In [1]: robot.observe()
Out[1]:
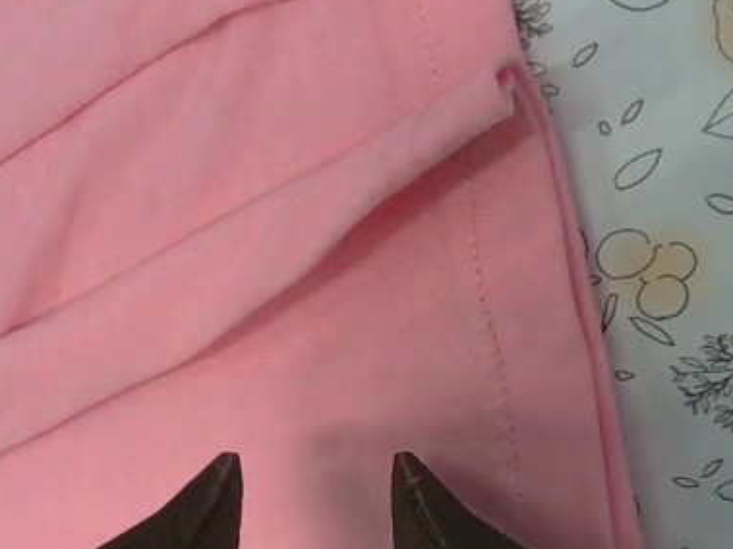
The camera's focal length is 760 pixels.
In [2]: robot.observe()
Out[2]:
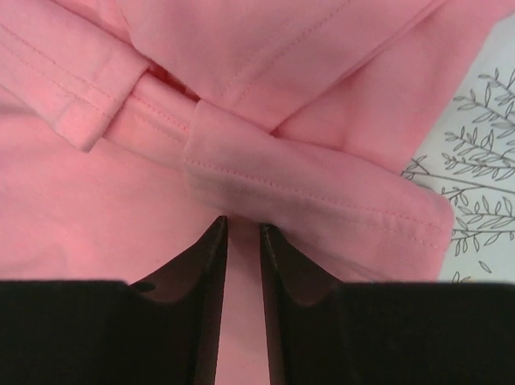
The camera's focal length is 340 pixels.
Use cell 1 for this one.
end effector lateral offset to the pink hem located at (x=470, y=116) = right 0.026 m
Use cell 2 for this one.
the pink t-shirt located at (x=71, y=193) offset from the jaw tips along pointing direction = 0.018 m
